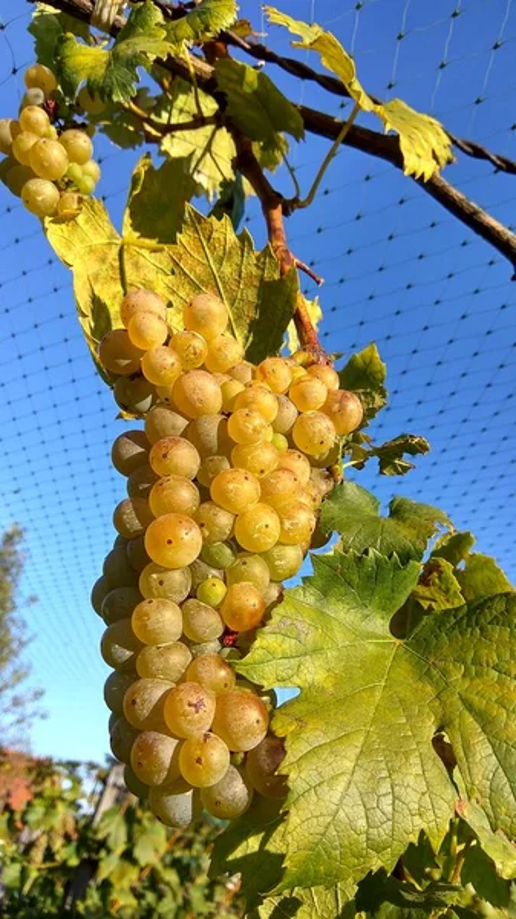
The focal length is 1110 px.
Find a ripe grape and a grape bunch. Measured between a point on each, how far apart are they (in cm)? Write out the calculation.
Ripe grape: at (228, 795), depth ≈ 32.5 cm
Grape bunch: at (207, 547), depth ≈ 35.7 cm
Gap across the image ≈ 7.0 cm
Depth gap = 35.7 - 32.5 = 3.2 cm
Straight-line distance = √(gap across the image² + depth gap²) = √(7.0² + 3.2²) = 7.7 cm
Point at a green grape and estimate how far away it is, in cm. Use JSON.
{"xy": [267, 768], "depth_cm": 33.0}
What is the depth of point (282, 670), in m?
0.333
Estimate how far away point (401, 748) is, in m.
0.330
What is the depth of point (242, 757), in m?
0.335
